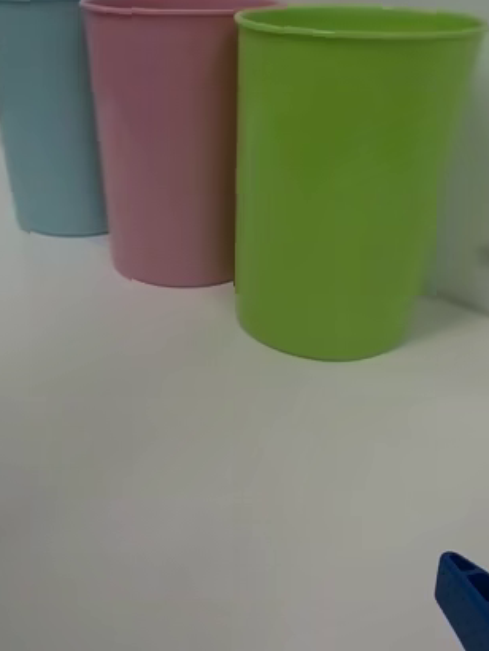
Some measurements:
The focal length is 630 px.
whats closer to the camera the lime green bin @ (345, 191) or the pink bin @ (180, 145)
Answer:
the lime green bin
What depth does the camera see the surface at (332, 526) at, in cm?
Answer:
33.4 cm
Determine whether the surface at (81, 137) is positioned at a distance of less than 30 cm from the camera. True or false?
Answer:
false
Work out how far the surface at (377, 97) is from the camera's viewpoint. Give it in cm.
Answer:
38.5 cm
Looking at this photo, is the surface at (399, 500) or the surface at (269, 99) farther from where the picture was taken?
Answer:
the surface at (269, 99)
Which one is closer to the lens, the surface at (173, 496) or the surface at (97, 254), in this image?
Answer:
the surface at (173, 496)
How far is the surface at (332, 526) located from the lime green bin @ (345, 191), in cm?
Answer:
21.1 cm
